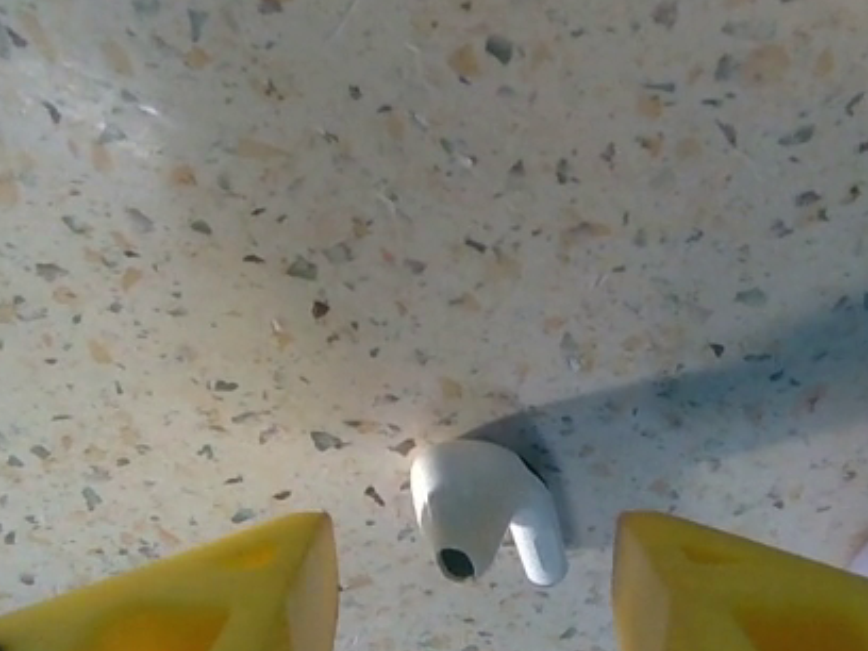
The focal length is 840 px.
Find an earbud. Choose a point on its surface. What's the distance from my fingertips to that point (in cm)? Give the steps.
Where the fingertips would meet: at (474, 554), depth ≈ 9.3 cm
Earbud: at (479, 509), depth ≈ 9.8 cm
Forward = object depth − fingertip depth = 9.8 − 9.3 = 0.5 cm
Right of the fingertips ≈ 0.1 cm
Down from the fingertips ≈ -0.3 cm
Straight-line distance = √(forward² + right² + down²) = √(0.5² + 0.1² + (-0.3)²) = 0.6 cm
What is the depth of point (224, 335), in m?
0.094
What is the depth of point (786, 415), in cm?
10.7
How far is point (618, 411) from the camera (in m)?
0.105
